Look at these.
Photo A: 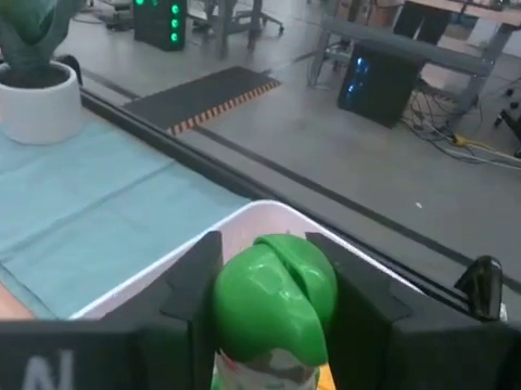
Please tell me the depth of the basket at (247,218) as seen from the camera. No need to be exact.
0.3 m

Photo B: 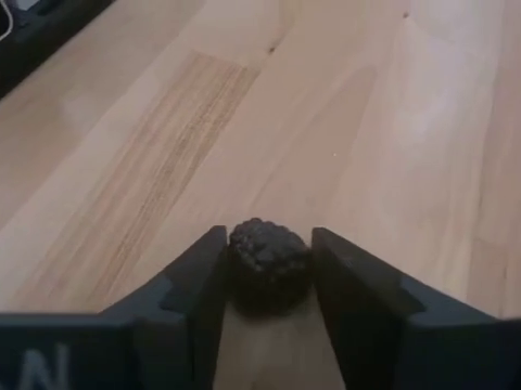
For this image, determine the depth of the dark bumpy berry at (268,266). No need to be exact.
0.1 m

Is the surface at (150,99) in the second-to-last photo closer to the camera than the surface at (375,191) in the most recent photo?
No

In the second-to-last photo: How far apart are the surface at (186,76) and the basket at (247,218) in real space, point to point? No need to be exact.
2.7 m

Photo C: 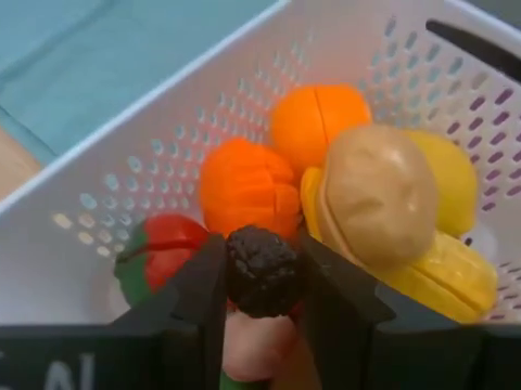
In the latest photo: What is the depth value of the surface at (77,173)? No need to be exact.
0.1 m

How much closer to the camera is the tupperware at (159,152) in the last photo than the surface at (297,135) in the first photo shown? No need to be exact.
2.2 m

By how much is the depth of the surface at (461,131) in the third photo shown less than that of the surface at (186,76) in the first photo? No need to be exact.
2.6 m

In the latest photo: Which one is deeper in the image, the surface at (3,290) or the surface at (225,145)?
The surface at (225,145)

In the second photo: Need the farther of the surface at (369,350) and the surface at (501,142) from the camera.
The surface at (501,142)

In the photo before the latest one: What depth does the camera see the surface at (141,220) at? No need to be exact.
0.1 m

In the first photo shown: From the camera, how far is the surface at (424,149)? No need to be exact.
2.5 m

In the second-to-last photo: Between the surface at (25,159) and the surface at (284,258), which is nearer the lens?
The surface at (284,258)

